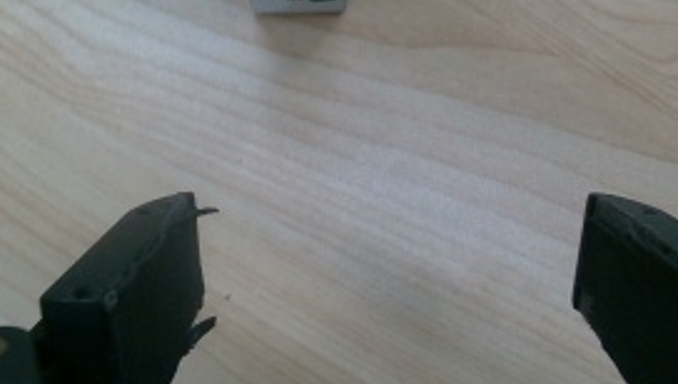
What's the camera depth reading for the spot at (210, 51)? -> 160 millimeters
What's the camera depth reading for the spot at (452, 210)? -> 156 millimeters
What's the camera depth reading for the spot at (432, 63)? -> 164 millimeters
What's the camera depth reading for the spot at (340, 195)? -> 155 millimeters
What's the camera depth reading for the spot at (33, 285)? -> 145 millimeters
